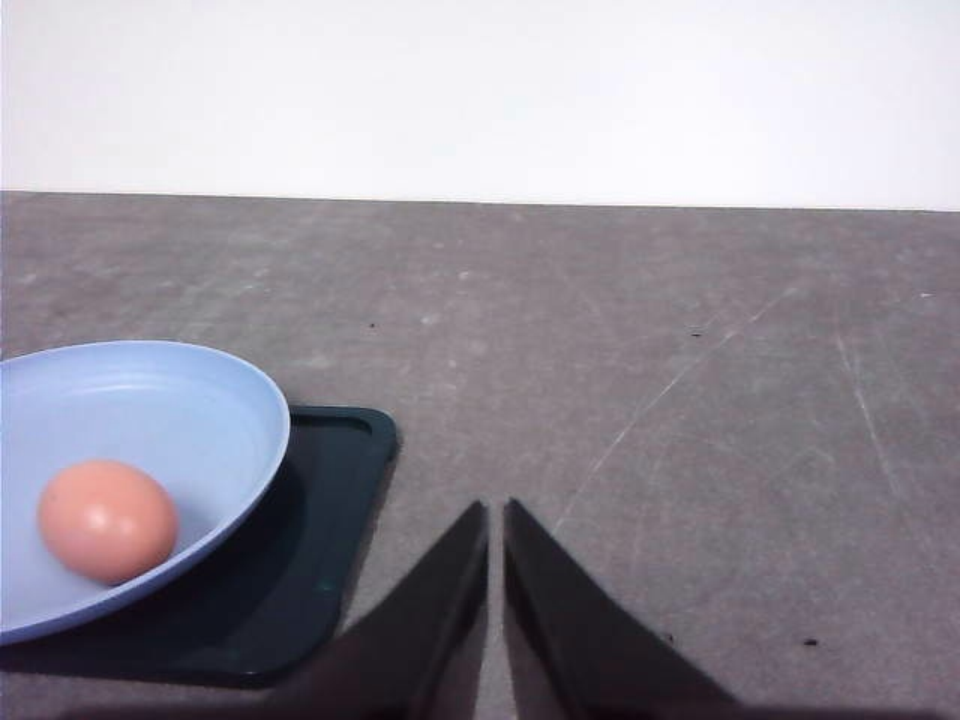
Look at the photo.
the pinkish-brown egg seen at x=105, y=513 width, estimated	5.2cm
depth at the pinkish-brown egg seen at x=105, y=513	25.9cm
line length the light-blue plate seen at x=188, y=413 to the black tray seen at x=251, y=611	13.9cm
